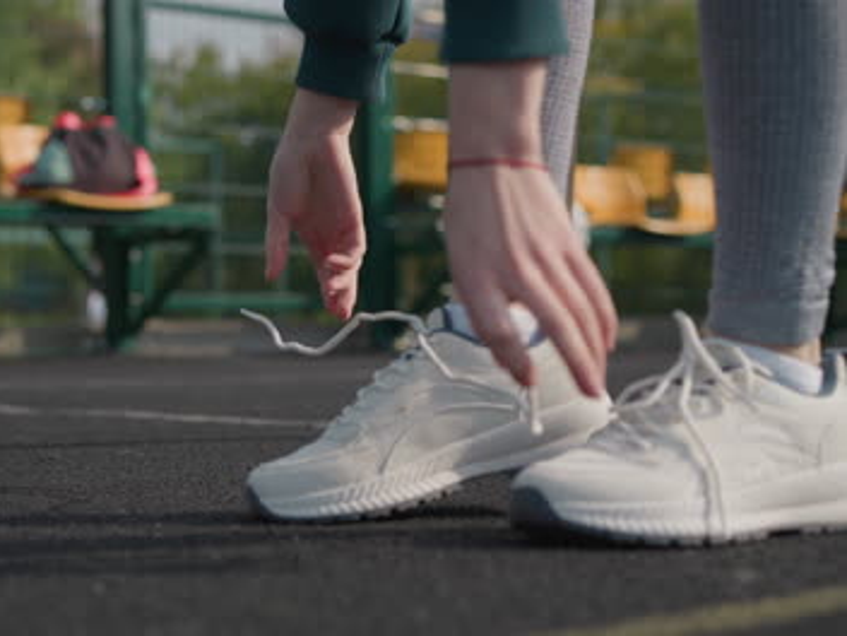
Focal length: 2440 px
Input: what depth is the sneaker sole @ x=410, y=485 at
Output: Estimated at 1.74 m.
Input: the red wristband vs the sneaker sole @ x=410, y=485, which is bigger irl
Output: It'd be the sneaker sole.
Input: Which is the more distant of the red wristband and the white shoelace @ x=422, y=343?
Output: The white shoelace is more distant.
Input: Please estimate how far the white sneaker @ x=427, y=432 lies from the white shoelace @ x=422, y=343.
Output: Straight line: 0.07 m.
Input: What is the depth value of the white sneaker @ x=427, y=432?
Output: Depth: 1.75 m.
